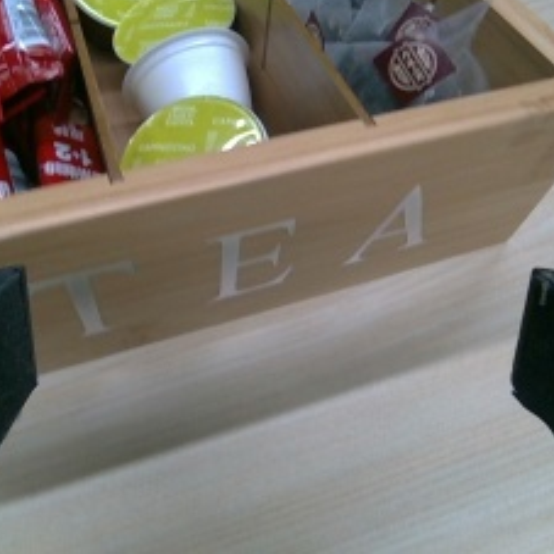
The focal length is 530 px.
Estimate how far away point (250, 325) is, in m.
0.190
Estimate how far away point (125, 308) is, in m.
0.162
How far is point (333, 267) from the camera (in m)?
0.183
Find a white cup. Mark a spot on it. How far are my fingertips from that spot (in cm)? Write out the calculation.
Where the fingertips would meet: at (272, 296), depth ≈ 11.4 cm
White cup: at (194, 67), depth ≈ 19.3 cm
Forward = object depth − fingertip depth = 19.3 − 11.4 = 7.9 cm
Right of the fingertips ≈ -2.2 cm
Down from the fingertips ≈ -7.8 cm
Distance = √(forward² + right² + down²) = √(7.9² + (-2.2)² + (-7.8)²) = 11.3 cm
